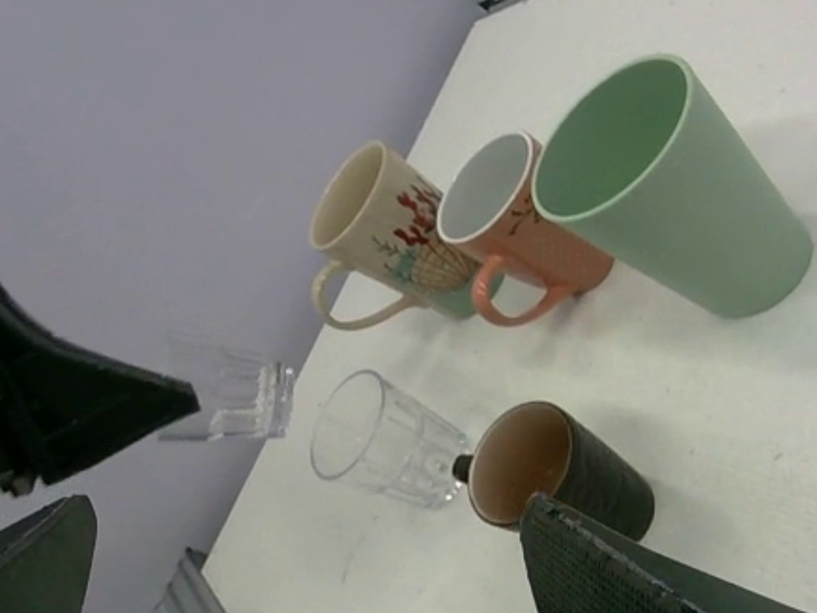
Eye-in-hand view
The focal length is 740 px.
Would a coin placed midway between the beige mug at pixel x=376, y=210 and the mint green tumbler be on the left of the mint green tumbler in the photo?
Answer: yes
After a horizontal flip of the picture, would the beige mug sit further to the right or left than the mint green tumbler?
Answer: right
